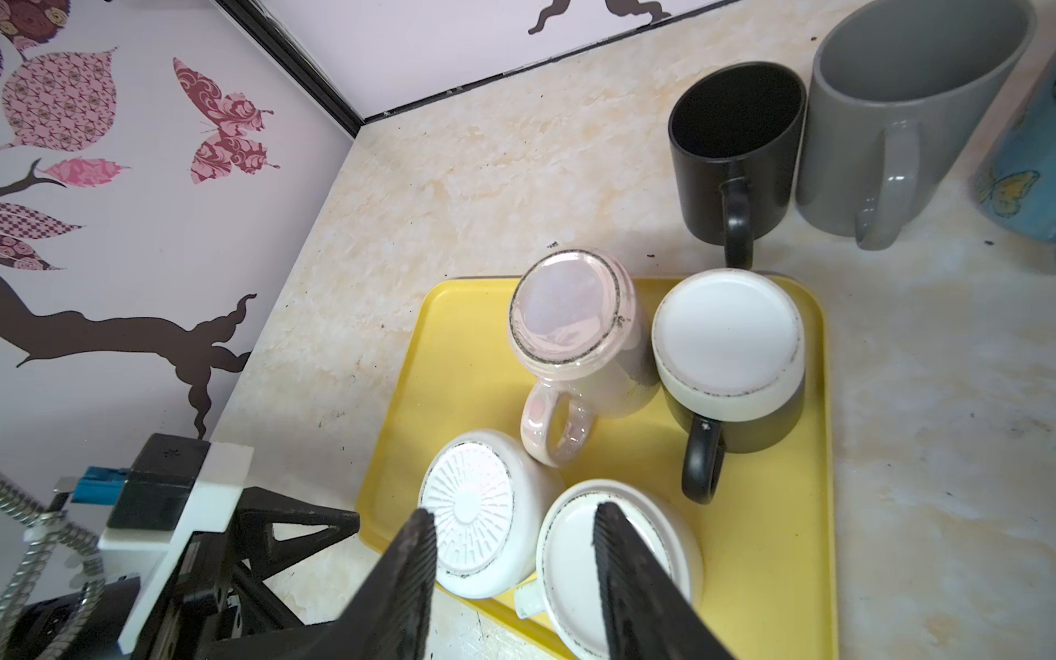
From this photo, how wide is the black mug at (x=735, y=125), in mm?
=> 83 mm
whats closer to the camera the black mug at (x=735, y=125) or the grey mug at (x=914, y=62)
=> The grey mug
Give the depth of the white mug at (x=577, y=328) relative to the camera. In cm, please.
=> 21.5 cm
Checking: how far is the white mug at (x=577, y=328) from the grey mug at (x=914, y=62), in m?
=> 0.251 m
